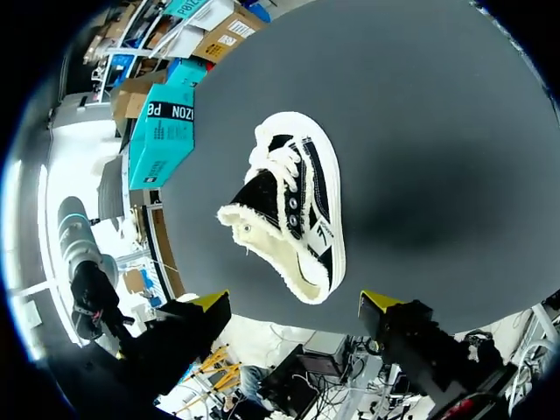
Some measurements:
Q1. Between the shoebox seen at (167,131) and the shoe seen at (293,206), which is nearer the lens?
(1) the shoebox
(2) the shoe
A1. (2) the shoe

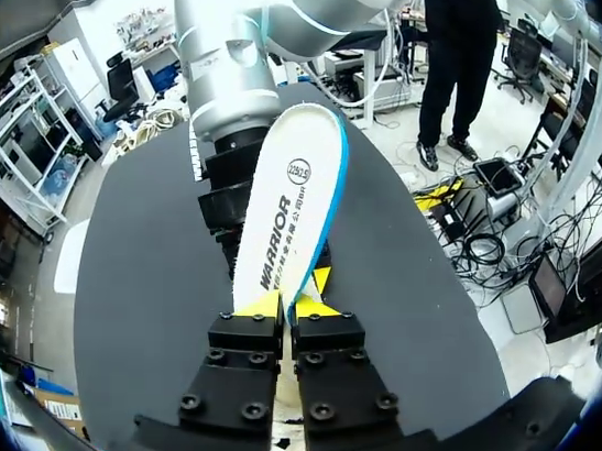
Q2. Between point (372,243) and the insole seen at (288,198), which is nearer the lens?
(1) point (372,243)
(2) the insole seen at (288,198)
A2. (2) the insole seen at (288,198)

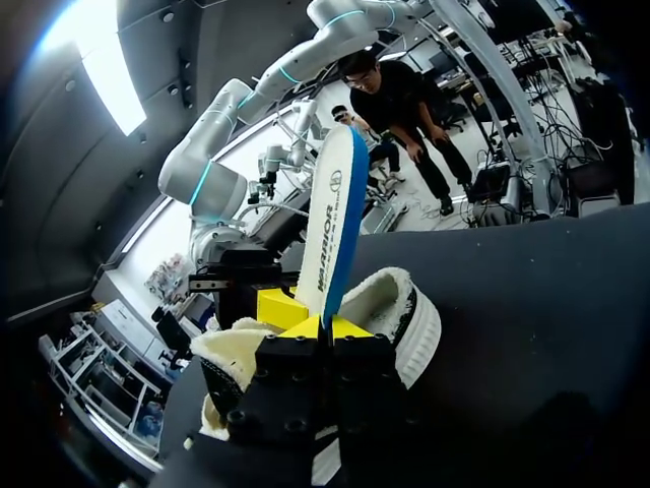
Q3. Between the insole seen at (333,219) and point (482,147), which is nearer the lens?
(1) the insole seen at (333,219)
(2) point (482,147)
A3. (1) the insole seen at (333,219)

